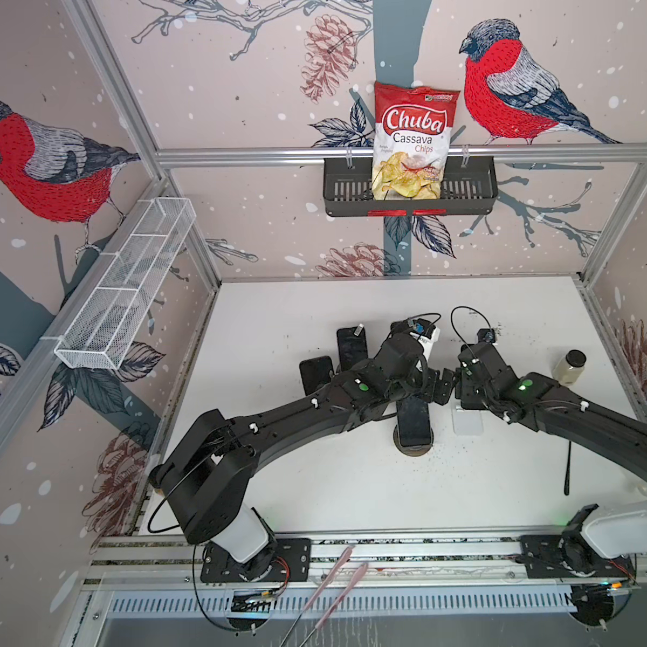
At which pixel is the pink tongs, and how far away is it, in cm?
(340, 566), 74.2 cm
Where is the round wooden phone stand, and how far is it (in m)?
(414, 451), 0.876 m
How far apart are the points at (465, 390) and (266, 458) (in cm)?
43.7
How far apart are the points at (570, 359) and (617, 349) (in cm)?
30.0
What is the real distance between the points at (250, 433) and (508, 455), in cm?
62.6
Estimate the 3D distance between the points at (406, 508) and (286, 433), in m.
0.450
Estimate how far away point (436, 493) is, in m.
0.840
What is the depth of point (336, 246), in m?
1.196
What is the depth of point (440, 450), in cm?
88.6
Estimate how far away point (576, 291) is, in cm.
121.2
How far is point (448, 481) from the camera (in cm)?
84.7
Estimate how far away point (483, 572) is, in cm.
73.2
